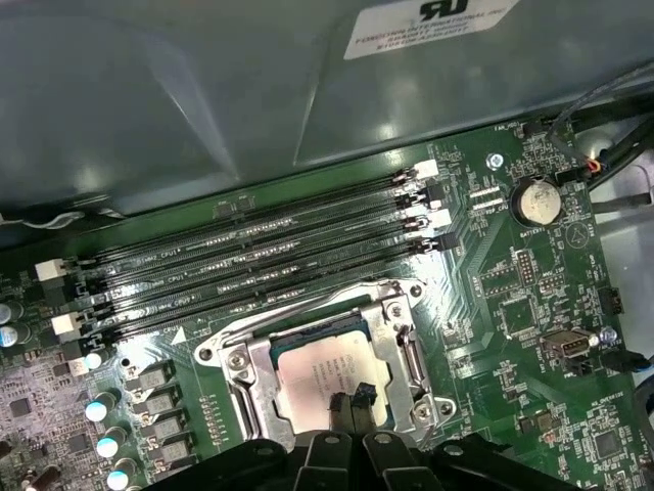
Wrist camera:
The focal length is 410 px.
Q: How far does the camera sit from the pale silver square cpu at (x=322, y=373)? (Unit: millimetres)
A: Close to 169 mm.
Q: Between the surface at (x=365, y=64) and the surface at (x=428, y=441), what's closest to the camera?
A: The closer one is the surface at (x=365, y=64).
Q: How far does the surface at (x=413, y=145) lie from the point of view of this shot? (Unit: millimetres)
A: The surface at (x=413, y=145) sits about 180 mm away.
